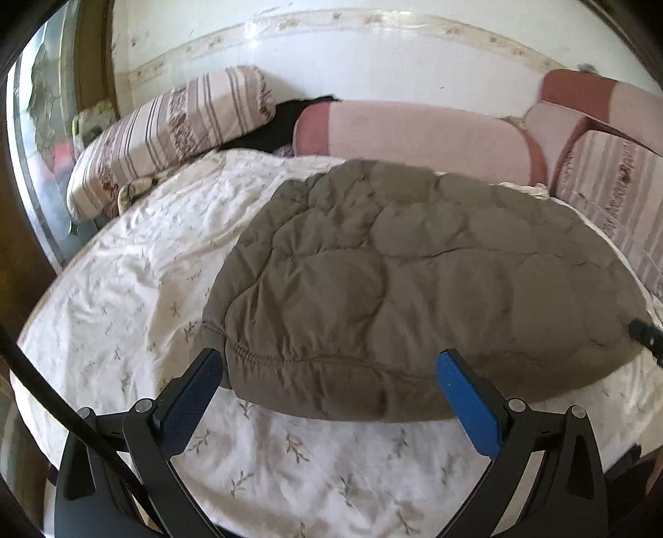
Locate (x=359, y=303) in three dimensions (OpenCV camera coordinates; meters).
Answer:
(0.020, 0.018, 0.166)

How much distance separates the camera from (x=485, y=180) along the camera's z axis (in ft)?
1.97

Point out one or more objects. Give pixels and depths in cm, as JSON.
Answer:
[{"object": "white flowered bed sheet", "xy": [124, 289], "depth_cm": 29.4}, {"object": "pink bolster", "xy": [414, 132], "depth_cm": 58.5}, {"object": "quilted grey-brown padded garment", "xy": [414, 289], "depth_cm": 16.8}, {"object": "striped pillow", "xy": [165, 137], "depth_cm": 52.6}]

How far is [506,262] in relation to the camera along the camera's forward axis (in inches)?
6.81

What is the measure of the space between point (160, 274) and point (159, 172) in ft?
1.60

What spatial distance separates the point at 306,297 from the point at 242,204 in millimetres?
390

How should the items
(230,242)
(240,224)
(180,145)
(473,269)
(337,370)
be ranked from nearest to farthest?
(337,370) → (473,269) → (230,242) → (240,224) → (180,145)

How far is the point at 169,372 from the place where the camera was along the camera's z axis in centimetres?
18.4

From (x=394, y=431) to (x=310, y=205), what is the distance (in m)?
0.24

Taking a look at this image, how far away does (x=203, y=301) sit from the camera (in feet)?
0.91

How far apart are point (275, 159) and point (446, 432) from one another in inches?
26.91

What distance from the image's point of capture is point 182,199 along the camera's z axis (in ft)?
1.76

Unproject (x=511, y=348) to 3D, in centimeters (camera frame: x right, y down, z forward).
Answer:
(11.8, 4.7, 13.0)

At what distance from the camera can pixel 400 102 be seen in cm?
72.6

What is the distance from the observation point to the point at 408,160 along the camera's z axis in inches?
24.04

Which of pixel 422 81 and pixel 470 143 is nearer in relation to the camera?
pixel 470 143

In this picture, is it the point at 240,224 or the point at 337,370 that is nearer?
the point at 337,370

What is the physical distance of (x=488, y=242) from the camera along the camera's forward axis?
194 mm
